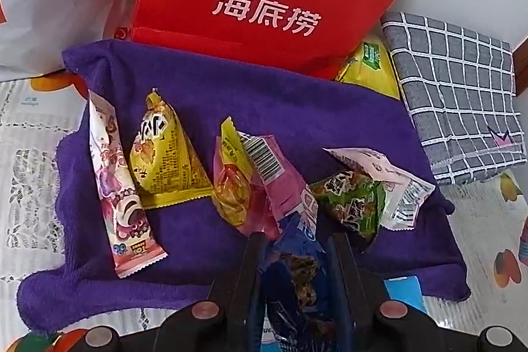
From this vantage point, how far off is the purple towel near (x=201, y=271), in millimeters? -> About 229 millimeters from the camera.
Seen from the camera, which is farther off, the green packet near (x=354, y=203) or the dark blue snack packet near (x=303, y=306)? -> The green packet, I'd say.
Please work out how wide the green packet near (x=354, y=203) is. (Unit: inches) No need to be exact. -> 2 inches
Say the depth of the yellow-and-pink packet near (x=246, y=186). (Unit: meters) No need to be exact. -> 0.22 meters.
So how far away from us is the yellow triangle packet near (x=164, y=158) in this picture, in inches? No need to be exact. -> The camera is 9 inches from the yellow triangle packet near (x=164, y=158).
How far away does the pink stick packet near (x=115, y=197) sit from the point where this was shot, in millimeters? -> I'd say 201 millimeters.
